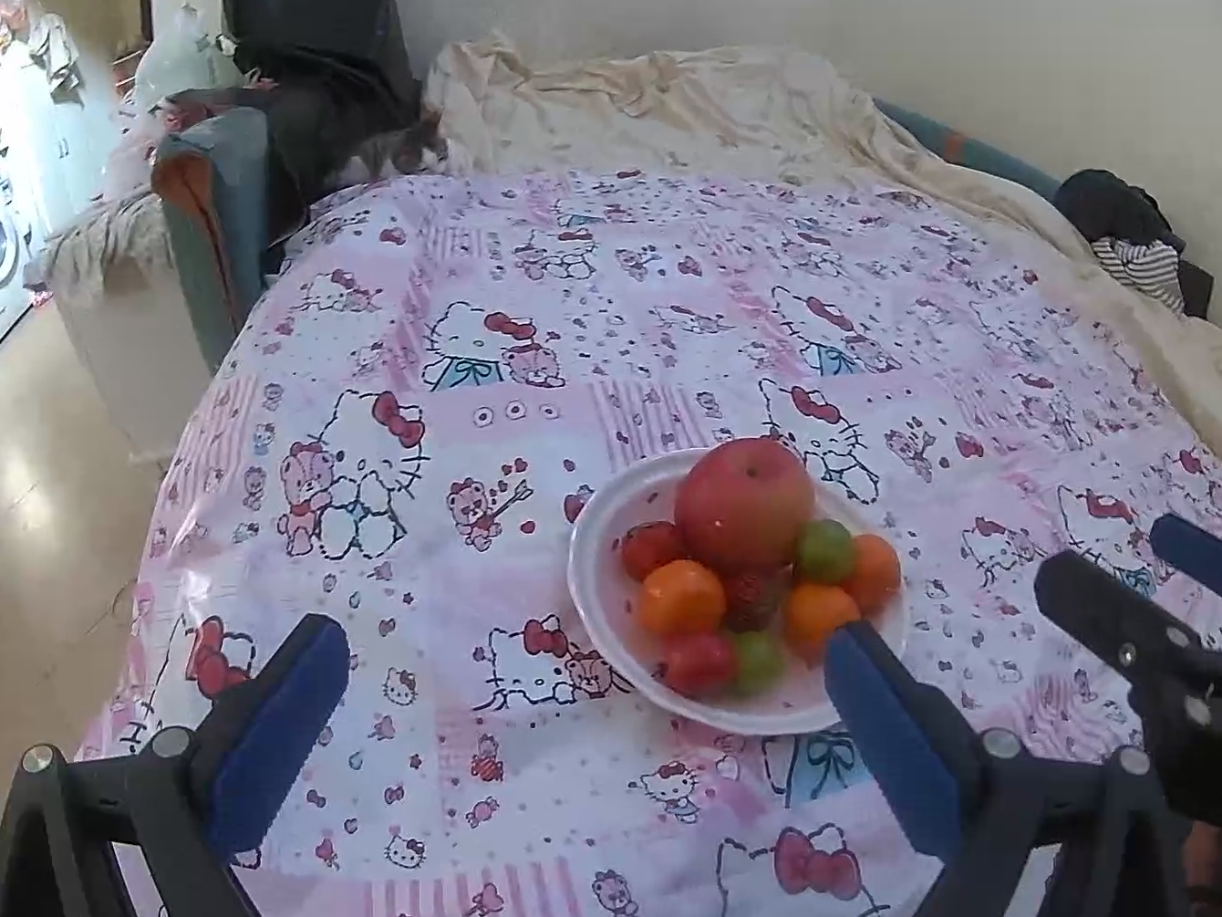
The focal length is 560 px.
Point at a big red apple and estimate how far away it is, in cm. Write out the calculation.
Position in the image: (745, 499)
Endpoints: (675, 512), (813, 499)
Apparent size = √((813 - 675)² + (512 - 499)²) = 139 px
True size ≈ 7.7 cm
Distance from the camera = focal length × true size / apparent size = 560 × 7.7 / 139 = 31.0 cm
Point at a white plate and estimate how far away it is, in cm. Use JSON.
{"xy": [644, 491], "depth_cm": 34.7}
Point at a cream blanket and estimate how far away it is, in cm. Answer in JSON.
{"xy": [745, 112], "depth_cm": 122.1}
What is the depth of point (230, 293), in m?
0.458
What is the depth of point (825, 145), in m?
1.160
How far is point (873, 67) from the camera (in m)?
1.211
